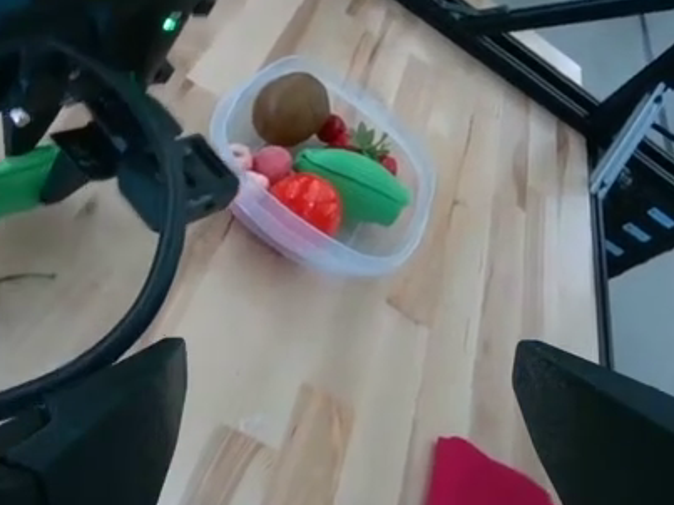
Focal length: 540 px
sensor-to-point at (454, 474) distance ... 35.9 cm
which farther the point at (204, 462) vs the point at (99, 380) ... The point at (204, 462)
distance the point at (663, 311) to the point at (559, 69) ... 164.4 cm
closer to camera (the point at (663, 311) vs the point at (669, 206)) ... The point at (669, 206)
farther of the point at (559, 69) and the point at (318, 109) ... The point at (559, 69)
